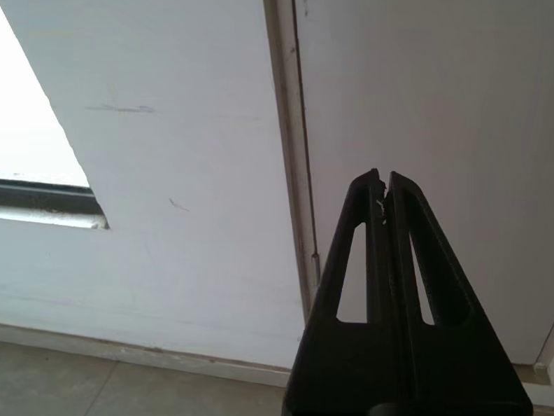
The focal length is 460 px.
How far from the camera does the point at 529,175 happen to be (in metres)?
0.68

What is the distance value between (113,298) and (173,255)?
27.4 cm

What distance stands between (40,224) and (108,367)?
499 mm

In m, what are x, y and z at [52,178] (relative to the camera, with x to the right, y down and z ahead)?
(-0.470, -0.064, 1.038)

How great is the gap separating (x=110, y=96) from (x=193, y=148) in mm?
150

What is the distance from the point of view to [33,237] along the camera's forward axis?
1.09 meters

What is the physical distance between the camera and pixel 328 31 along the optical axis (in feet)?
2.10

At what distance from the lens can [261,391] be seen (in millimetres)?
1221

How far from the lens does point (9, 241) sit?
1123mm

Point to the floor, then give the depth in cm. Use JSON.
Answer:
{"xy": [35, 391], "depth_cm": 131.7}

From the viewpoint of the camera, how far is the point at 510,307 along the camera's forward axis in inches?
34.77

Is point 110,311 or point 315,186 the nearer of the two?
point 315,186

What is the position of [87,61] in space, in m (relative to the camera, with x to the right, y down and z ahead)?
(-0.288, -0.226, 0.744)

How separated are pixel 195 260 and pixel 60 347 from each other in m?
0.65

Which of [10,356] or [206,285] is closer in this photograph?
[206,285]

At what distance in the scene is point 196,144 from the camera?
0.79m

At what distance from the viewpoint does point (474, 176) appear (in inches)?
28.06

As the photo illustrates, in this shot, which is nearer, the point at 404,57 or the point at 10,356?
the point at 404,57
